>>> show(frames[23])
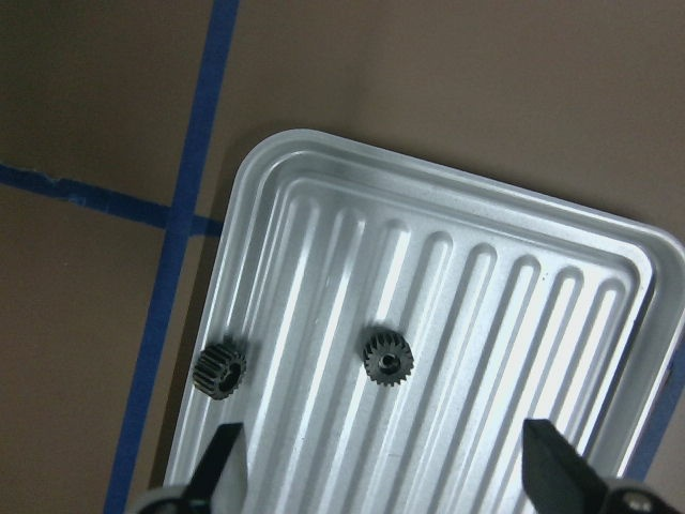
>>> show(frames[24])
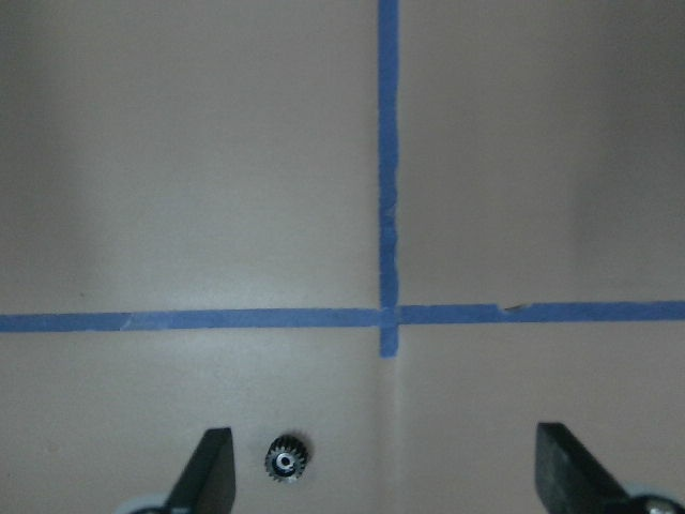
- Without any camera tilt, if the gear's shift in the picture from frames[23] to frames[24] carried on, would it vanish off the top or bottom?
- bottom
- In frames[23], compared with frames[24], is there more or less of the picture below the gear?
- more
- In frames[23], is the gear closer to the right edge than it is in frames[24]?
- yes
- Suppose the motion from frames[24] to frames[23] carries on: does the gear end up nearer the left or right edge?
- right
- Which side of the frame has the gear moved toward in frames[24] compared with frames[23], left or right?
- left
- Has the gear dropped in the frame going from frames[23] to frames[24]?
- yes
